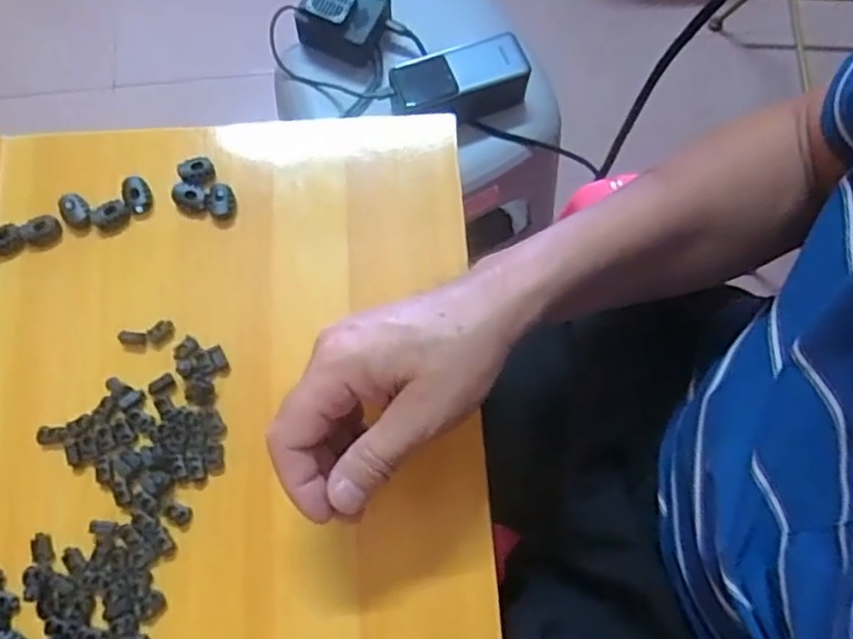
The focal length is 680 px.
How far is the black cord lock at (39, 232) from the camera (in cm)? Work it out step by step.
Opposite edges: (20, 232), (63, 232)
True span ≈ 2.6 cm
Apparent span = 63 - 20 = 43 px
Depth = focal length × true span / apparent span = 680 × 2.6 / 43 = 41.1 cm
